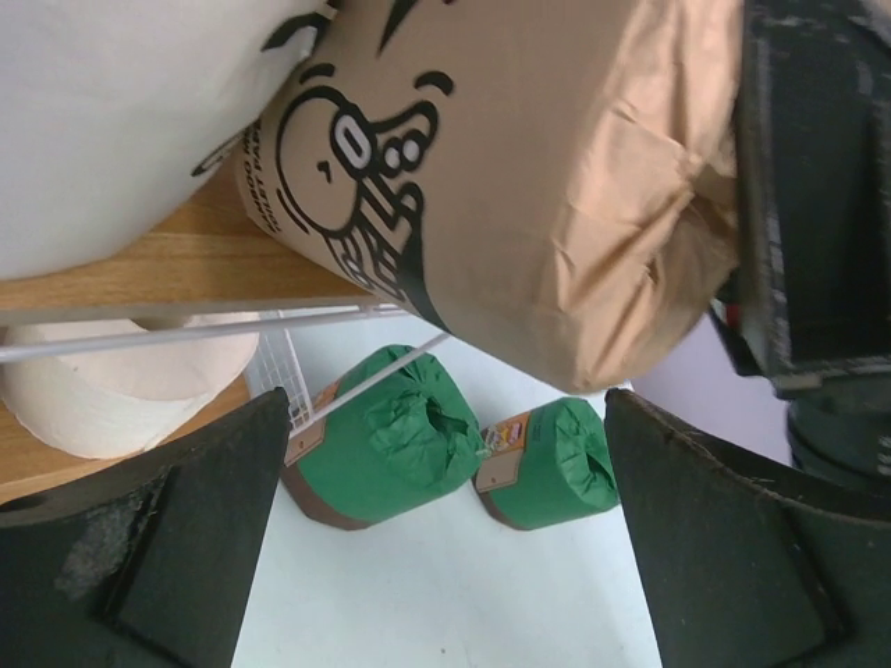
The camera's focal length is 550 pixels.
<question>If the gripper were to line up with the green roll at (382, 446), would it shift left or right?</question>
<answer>left</answer>
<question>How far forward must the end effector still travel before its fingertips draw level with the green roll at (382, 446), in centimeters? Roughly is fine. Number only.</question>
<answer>9</answer>
